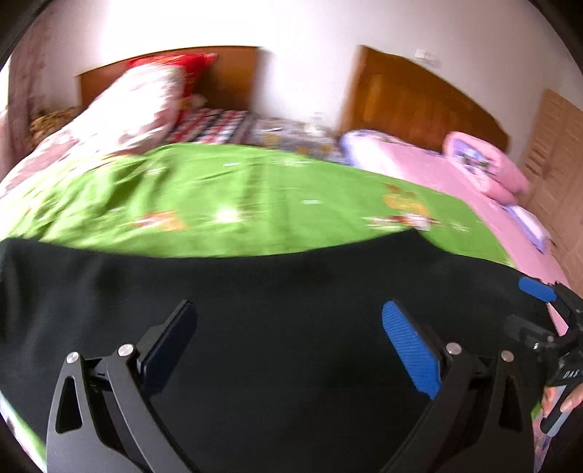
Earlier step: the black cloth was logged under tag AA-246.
How far back from the lens is the wooden headboard at <225, 73>? Report lengths in mm. Number only.
1096
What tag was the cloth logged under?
Tag AA-246
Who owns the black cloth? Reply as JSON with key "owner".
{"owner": "can't tell from the photo"}
What is the direct line distance between the wooden headboard at <225, 73> and the spot at <134, 106>? Report lengths in mm. Number only.
638
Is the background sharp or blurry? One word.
Blurry
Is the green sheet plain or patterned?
Patterned, with blurry colored patches
Say the depth of the pink bed at <455, 170>. Report lengths in mm. Number only.
1096
